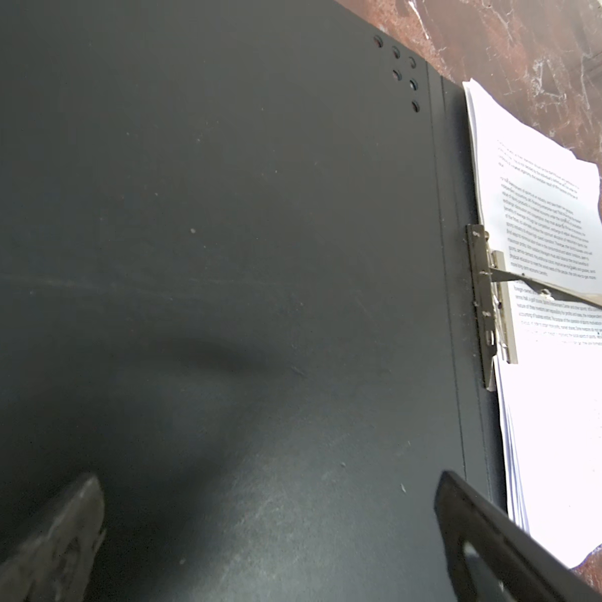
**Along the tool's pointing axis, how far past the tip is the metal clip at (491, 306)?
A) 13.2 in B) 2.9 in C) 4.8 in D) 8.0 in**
C

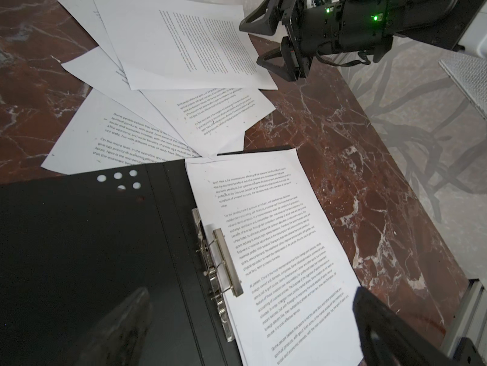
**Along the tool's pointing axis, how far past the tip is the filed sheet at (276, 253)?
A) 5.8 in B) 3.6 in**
A

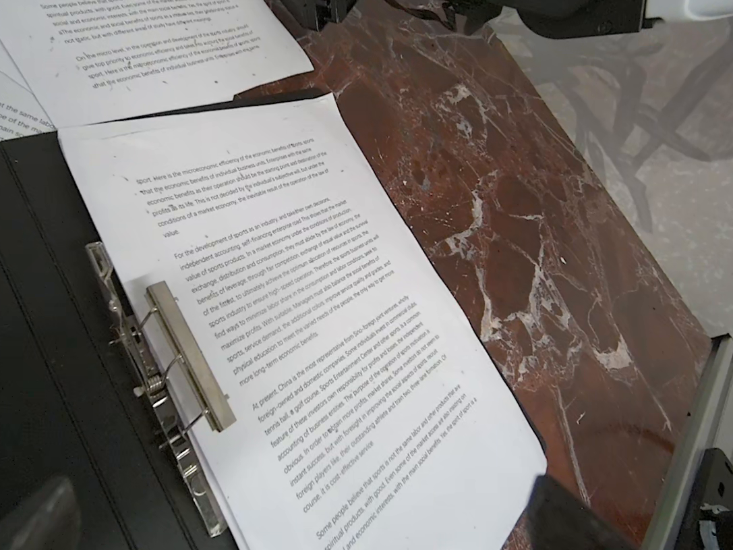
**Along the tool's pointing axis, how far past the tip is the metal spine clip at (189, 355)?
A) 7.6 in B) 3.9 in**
B

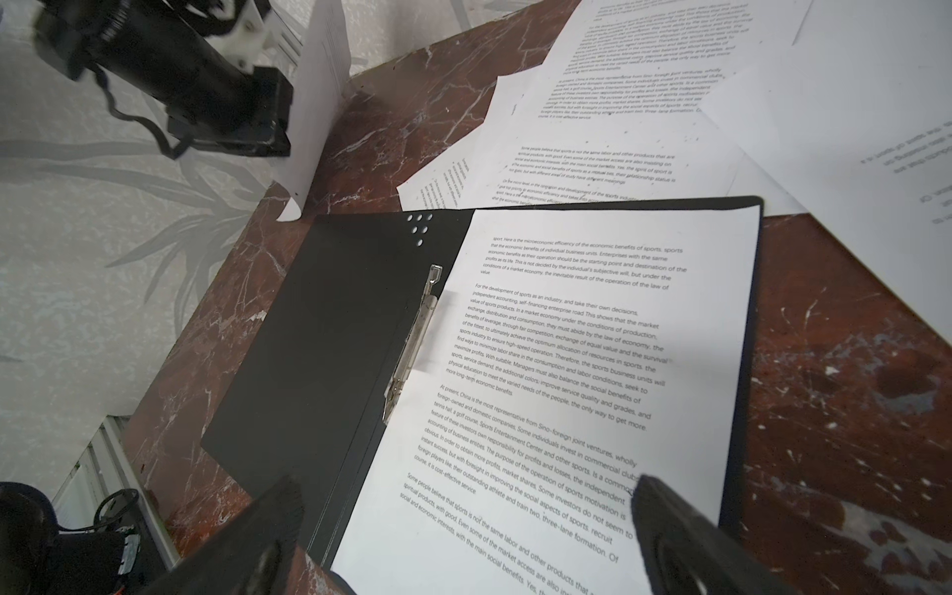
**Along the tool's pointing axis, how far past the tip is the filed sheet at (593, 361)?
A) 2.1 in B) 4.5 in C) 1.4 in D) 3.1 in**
B

